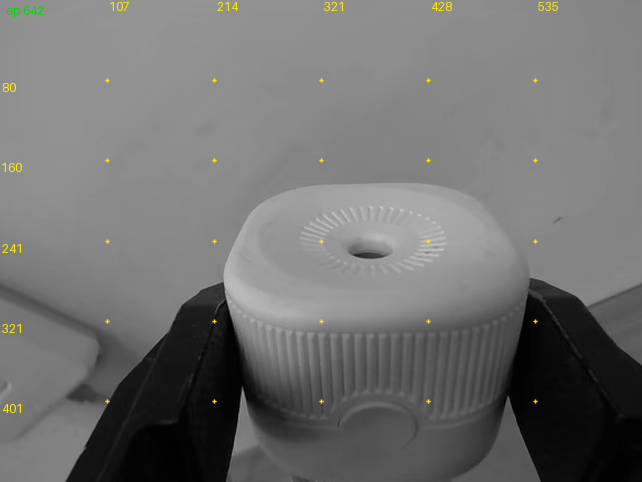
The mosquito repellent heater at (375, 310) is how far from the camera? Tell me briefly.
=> Roughly 64 millimeters.
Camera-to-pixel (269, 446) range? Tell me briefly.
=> Close to 79 millimeters.
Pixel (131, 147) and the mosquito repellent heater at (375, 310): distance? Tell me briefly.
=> Just about 222 millimeters.
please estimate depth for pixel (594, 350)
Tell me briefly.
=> Roughly 63 millimeters.
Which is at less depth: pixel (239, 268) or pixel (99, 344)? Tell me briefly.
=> Closer: pixel (239, 268)
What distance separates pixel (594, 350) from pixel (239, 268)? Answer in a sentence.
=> That's roughly 56 millimeters.
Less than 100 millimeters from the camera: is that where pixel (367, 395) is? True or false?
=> True
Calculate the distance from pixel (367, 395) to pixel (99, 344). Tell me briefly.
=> Roughly 310 millimeters.
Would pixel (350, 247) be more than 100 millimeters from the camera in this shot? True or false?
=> False
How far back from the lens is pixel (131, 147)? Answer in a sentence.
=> It's 243 millimeters away.
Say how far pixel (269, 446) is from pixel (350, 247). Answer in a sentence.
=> That's roughly 40 millimeters.
